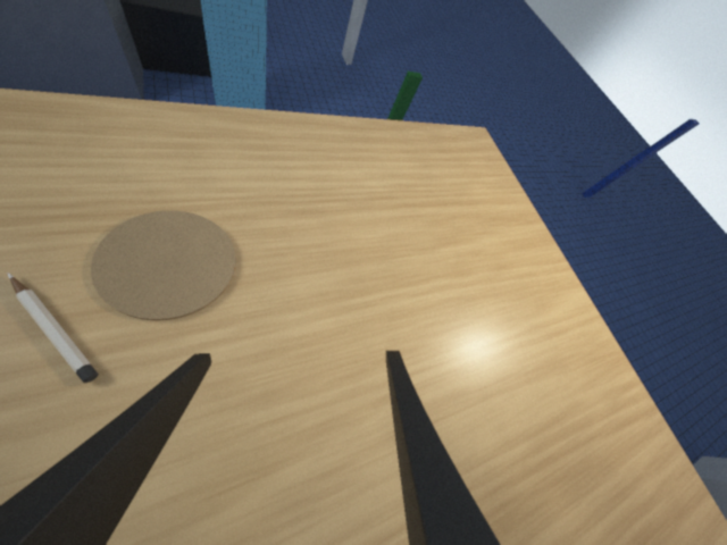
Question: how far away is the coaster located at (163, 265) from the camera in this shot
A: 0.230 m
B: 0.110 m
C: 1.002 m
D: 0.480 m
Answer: A

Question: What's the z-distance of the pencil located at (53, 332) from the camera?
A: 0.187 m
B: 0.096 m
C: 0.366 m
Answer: A

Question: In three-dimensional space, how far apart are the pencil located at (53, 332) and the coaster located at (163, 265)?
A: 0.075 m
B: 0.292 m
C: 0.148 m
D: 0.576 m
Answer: A

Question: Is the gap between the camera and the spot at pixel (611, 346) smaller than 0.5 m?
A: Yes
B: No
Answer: A

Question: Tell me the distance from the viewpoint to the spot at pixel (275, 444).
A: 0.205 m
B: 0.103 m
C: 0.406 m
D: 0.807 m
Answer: A

